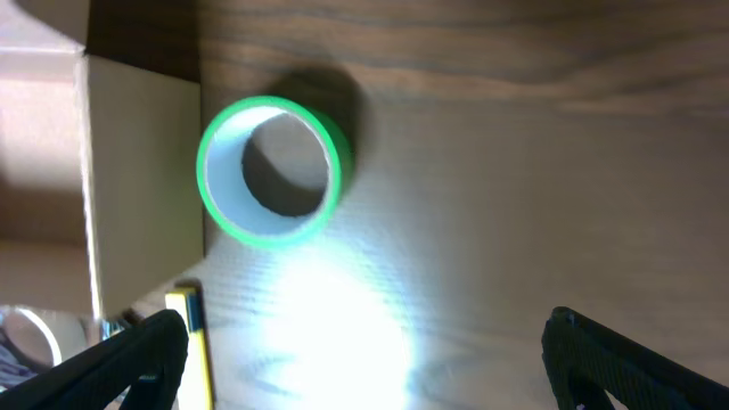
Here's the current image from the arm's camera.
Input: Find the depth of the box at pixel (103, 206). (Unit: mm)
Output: About 185 mm.
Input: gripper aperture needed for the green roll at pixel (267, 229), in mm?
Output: About 90 mm.
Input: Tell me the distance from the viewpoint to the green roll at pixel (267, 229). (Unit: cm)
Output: About 24 cm.
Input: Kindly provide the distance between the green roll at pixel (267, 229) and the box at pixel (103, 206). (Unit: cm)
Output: About 9 cm.
